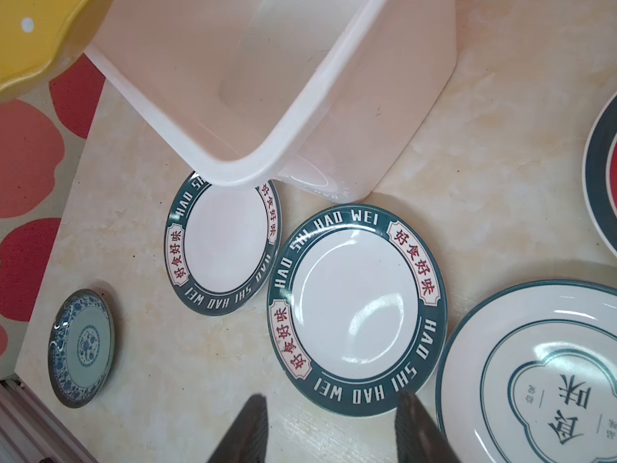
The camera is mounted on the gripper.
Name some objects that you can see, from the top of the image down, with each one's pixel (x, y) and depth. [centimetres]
1. white plate: [220, 245], 41.4 cm
2. white plate: [356, 304], 32.6 cm
3. small blue patterned dish: [81, 343], 49.3 cm

